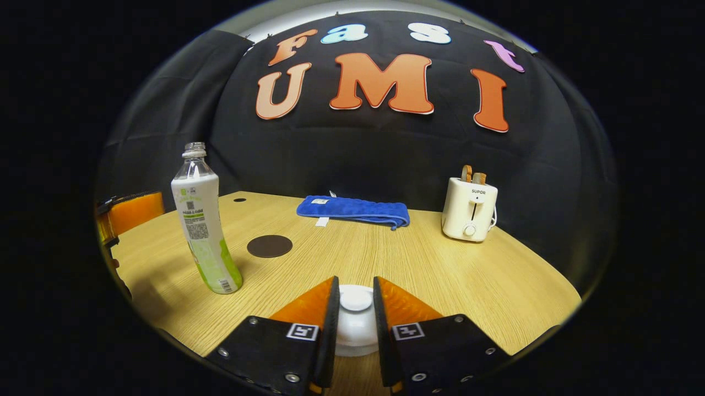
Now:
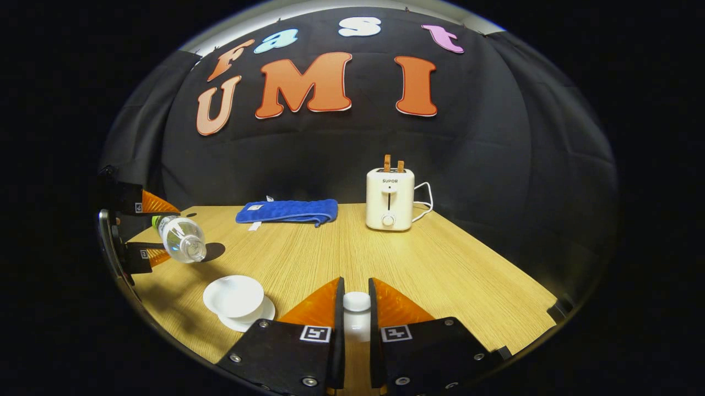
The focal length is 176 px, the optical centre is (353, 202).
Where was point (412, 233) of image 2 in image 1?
[485, 245]
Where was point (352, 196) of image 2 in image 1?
[417, 203]
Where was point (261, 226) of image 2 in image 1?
[330, 223]
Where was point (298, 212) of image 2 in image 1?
[372, 212]
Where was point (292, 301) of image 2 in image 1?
hidden
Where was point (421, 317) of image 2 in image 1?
on the gripper
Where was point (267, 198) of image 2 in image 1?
[331, 193]
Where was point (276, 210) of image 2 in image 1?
[347, 208]
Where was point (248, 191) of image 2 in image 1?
[307, 183]
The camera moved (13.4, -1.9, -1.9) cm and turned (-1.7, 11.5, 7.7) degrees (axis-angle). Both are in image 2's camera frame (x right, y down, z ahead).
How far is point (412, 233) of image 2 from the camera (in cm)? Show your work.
Same point in image 1: (485, 245)
Lens distortion: too large to triangulate
Depth by eye ≈ 45.8 cm
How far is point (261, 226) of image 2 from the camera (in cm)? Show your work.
Same point in image 1: (330, 223)
Lens distortion: too large to triangulate
Depth by eye ≈ 50.4 cm
